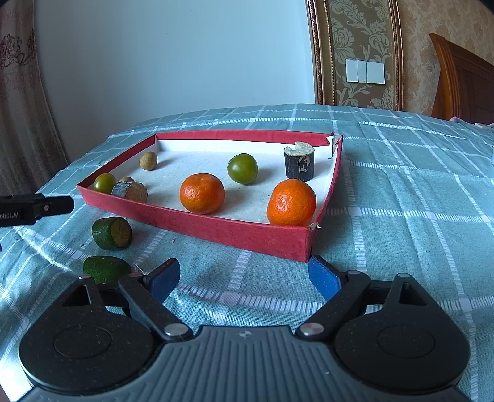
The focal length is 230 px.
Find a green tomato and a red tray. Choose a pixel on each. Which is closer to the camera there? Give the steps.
Green tomato: pixel (242, 168), depth ≈ 25.1 cm
Red tray: pixel (240, 225), depth ≈ 16.1 cm
Depths: 16.1 < 25.1
Answer: red tray
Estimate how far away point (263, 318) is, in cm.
13.2
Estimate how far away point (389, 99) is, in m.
0.739
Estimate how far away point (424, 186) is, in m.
0.220
